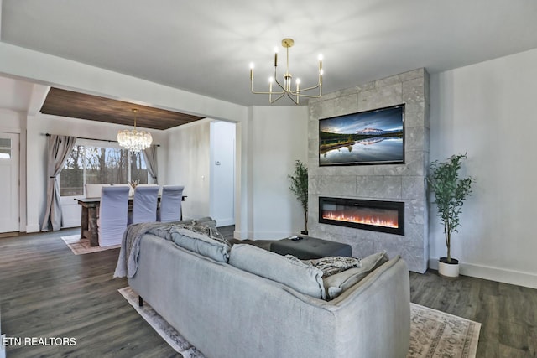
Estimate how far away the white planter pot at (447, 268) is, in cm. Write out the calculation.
Edge pixels: (437, 268), (459, 268)
Actual size ≈ 27.0 cm
Apparent size = 459 − 437 = 22 px
Focal length ≈ 260 px
Depth = focal length × actual size ÷ apparent size = 260 × 27.0 ÷ 22 = 319.1 cm
